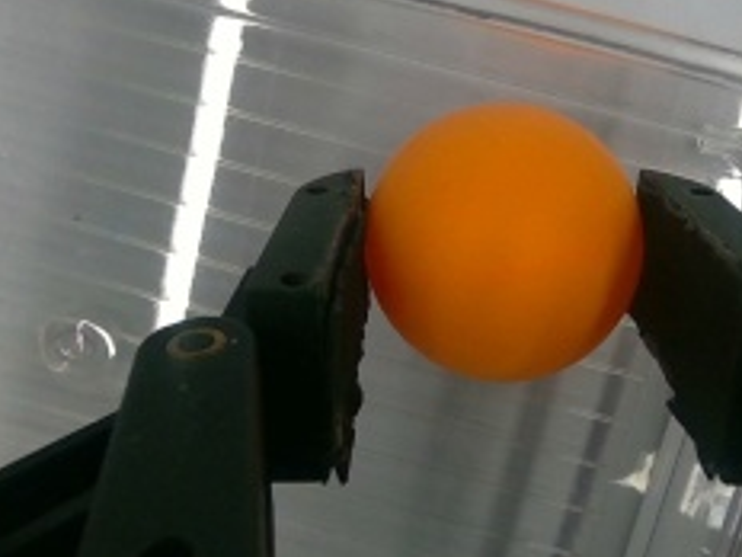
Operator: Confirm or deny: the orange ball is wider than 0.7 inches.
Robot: yep
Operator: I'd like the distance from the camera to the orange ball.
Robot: 3.1 inches
